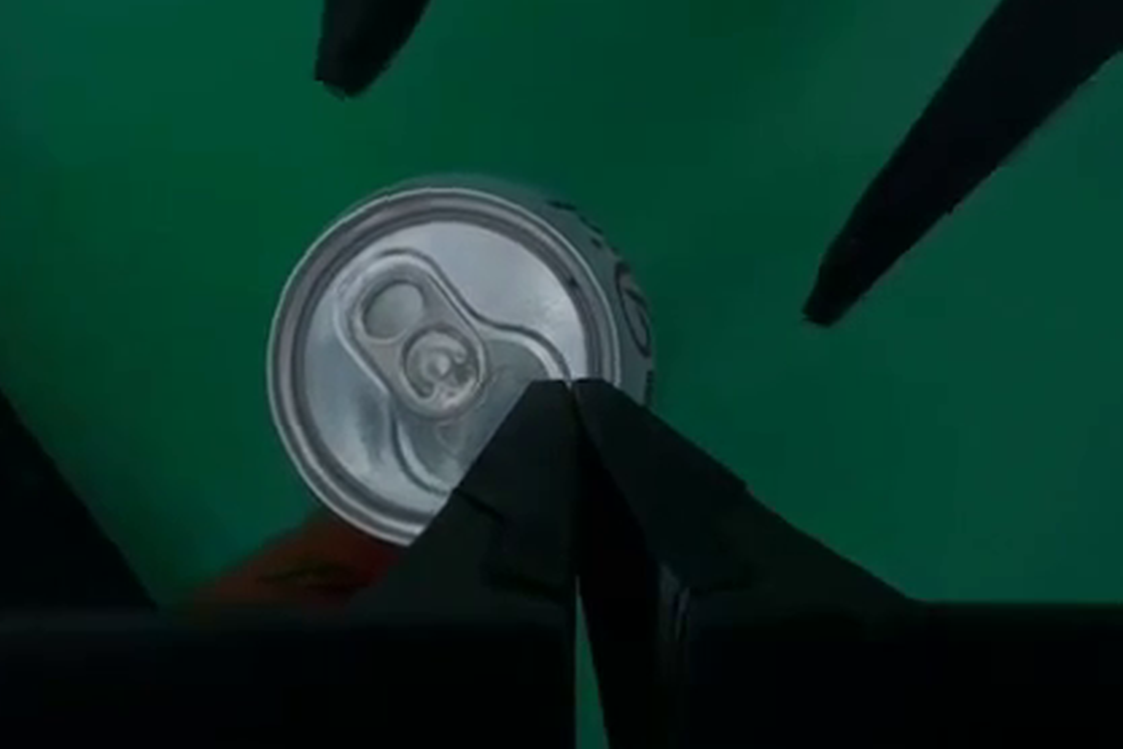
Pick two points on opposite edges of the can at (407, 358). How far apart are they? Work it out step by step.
Actual size ≈ 5.8 cm
Edge pixels: (281, 432), (607, 241)
Size in the image = √((607 − 281)² + (432 − 241)²) = 378 px
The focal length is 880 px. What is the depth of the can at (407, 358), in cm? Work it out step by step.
Distance from the camera = focal length × actual size ÷ size in the image = 880 × 5.8 ÷ 378 = 13.5 cm
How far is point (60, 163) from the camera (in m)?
0.273
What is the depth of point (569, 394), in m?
0.101
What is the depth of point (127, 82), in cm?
27.2
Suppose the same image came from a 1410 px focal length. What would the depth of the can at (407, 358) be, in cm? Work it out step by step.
Distance from the camera = focal length × actual size ÷ size in the image = 1410 × 5.8 ÷ 378 = 21.6 cm
